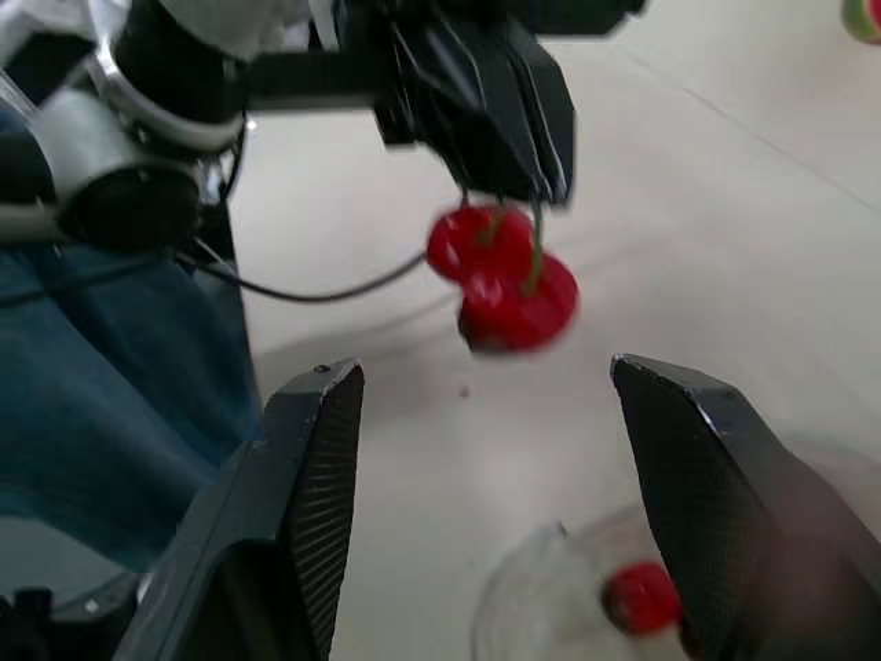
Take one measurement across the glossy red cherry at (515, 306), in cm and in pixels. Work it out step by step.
True size ≈ 2.9 cm
Edges: (458, 320), (578, 293)
Size in the image = √((578 - 458)² + (320 - 293)²) = 123 px
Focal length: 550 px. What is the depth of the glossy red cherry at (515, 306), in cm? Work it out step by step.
Distance = focal length · true size / size in the image = 550 · 2.9 / 123 = 13.0 cm
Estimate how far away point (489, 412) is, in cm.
30.3
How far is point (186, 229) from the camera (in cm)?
30.1
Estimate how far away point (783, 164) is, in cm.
35.7
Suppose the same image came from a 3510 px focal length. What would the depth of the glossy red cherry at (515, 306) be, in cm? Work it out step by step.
Distance = focal length · true size / size in the image = 3510 · 2.9 / 123 = 82.8 cm
